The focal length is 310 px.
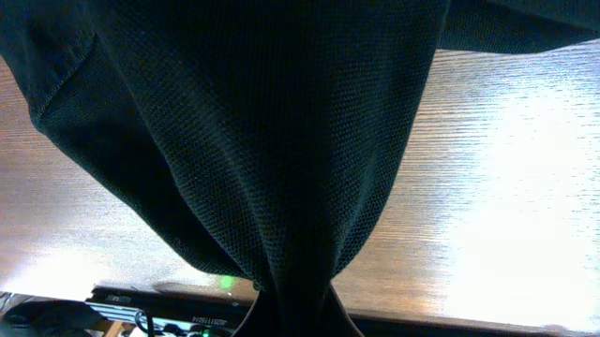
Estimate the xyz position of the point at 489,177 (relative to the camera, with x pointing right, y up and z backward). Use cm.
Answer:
(10.5, -0.4, -16.8)

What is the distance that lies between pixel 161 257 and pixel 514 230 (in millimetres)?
317

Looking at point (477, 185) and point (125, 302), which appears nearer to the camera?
point (477, 185)

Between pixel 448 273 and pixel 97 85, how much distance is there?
0.26 m

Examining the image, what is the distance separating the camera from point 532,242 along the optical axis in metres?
0.20

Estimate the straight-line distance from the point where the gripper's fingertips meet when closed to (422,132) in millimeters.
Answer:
103

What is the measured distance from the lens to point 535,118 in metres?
0.14

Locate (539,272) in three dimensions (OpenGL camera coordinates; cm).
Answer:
(17.1, -7.4, -21.6)

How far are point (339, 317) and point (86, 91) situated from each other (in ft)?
0.50

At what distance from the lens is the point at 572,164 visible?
152 millimetres

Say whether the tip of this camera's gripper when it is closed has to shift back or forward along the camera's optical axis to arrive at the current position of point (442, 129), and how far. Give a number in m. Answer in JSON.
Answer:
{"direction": "forward", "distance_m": 0.058}

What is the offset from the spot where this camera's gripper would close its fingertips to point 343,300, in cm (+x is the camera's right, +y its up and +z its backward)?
(4.4, -9.8, -20.9)

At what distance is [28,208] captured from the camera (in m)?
0.30

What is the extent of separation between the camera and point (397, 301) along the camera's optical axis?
0.29 metres

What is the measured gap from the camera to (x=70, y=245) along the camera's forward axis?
13.70 inches

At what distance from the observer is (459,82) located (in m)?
0.14

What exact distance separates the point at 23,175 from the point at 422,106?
12.73 inches

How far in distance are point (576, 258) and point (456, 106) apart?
151mm

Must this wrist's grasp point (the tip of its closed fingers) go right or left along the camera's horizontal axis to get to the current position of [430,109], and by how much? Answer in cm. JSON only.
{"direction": "right", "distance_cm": 6.4}

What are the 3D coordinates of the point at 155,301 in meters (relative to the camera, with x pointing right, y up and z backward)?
(-0.189, -0.172, -0.391)

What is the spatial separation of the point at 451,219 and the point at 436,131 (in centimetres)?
7.2

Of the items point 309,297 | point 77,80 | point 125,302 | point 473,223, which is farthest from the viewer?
point 125,302

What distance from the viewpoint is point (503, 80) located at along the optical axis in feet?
0.43

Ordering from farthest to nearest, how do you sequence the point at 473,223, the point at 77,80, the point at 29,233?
the point at 29,233 > the point at 473,223 > the point at 77,80

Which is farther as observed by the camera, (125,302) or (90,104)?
(125,302)

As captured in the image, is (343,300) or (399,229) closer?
(399,229)

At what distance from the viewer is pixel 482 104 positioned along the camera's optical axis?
0.14 metres
